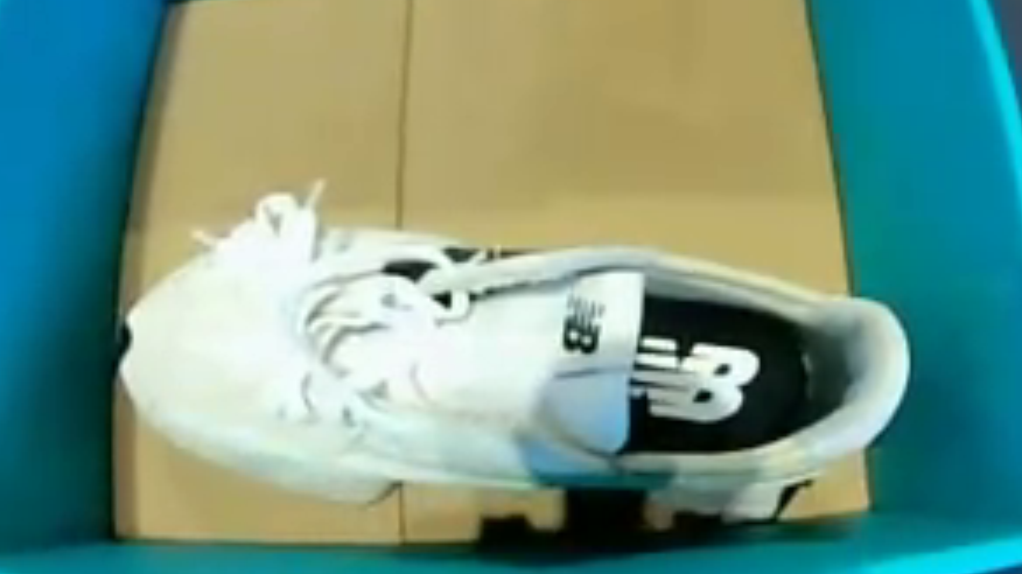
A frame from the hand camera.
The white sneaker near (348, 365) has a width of 7.2 centimeters.
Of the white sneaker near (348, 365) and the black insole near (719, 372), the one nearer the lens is the white sneaker.
